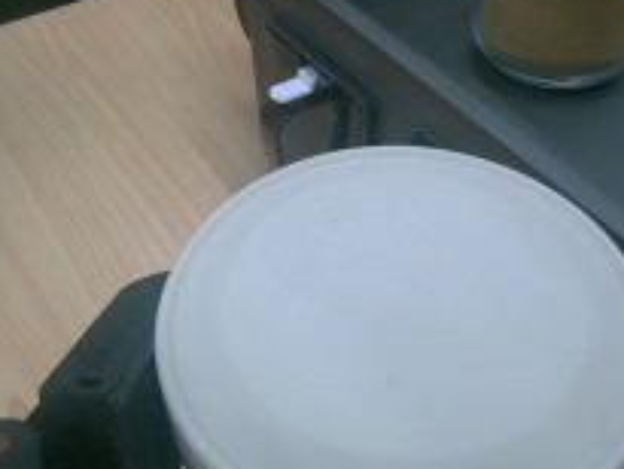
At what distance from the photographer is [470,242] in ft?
0.268

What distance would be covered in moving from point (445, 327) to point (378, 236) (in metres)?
0.015

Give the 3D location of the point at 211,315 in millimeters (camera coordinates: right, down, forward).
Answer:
(-11, 9, 76)

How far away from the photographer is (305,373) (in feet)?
0.232

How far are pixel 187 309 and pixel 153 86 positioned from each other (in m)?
0.489

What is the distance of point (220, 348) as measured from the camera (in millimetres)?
73

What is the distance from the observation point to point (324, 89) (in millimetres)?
334

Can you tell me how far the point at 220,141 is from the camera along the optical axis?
1.570ft

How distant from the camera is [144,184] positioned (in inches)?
17.52

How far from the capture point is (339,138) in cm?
34.6

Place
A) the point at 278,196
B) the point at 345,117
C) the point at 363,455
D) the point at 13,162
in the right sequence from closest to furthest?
the point at 363,455
the point at 278,196
the point at 345,117
the point at 13,162

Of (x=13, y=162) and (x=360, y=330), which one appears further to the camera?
(x=13, y=162)

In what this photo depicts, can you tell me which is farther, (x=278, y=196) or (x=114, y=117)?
(x=114, y=117)

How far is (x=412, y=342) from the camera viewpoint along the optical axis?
73mm

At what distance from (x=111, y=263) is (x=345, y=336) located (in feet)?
1.118

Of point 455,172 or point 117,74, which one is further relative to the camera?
point 117,74

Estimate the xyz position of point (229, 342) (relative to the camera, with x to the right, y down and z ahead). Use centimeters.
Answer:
(-0.9, 1.2, 7.3)

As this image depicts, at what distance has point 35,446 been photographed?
6.4 cm

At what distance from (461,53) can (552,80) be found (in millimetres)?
46

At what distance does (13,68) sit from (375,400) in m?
0.587

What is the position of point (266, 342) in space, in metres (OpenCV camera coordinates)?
(-0.005, 0.012, 0.073)

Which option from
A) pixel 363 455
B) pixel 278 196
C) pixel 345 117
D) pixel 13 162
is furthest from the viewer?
pixel 13 162

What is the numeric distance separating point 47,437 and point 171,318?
0.060 ft
